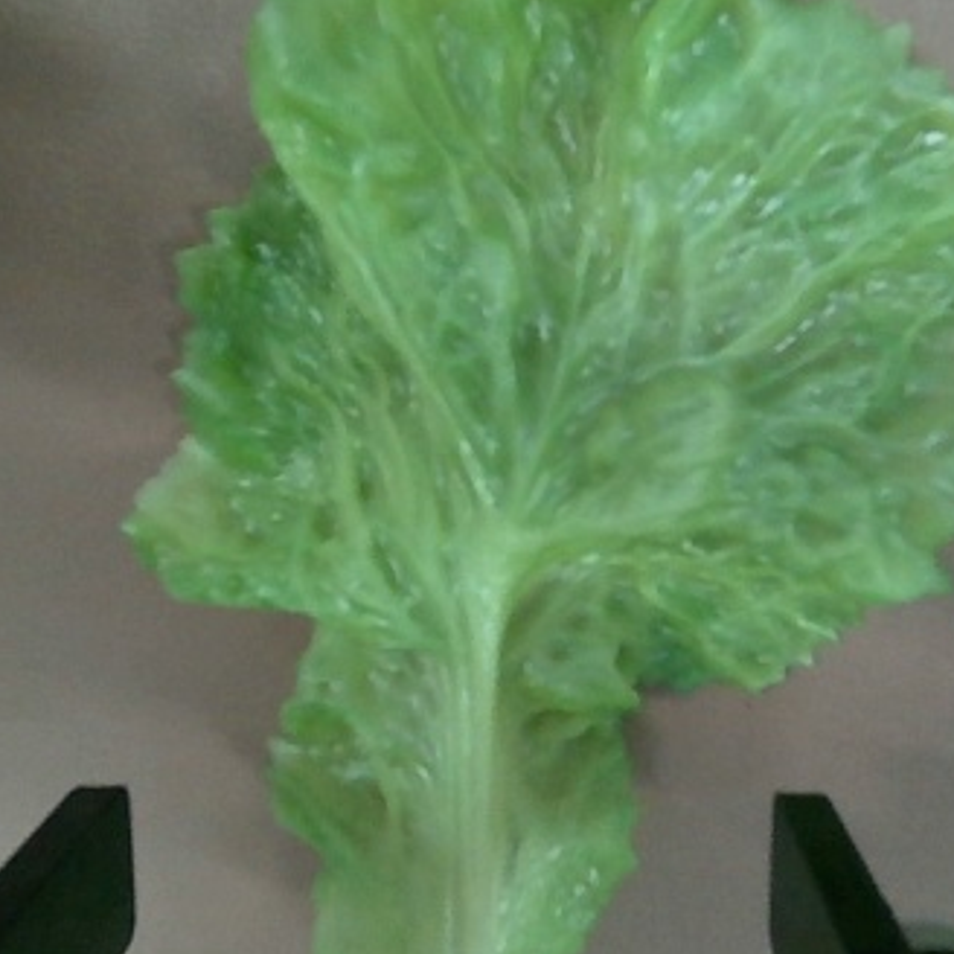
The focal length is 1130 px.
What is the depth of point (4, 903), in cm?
12.0
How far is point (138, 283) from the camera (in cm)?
16.7
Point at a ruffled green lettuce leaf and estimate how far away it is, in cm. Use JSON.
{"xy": [603, 408], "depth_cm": 14.3}
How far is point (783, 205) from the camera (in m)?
0.141
